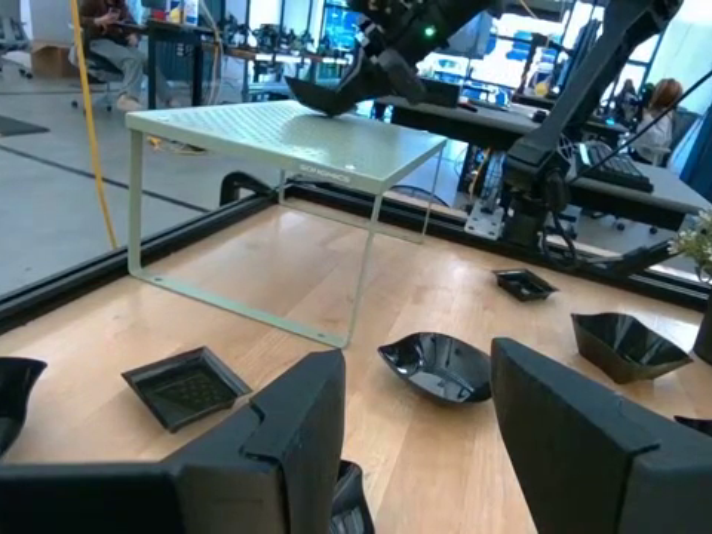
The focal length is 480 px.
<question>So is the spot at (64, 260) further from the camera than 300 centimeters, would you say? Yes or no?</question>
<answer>No</answer>
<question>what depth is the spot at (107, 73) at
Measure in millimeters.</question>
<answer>4276 millimeters, roughly.</answer>
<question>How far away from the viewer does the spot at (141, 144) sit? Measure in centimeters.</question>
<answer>Roughly 42 centimeters.</answer>
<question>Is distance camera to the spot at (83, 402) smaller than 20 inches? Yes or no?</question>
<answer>Yes</answer>
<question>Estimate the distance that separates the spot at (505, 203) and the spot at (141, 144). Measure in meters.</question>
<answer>I get 0.56 meters.</answer>
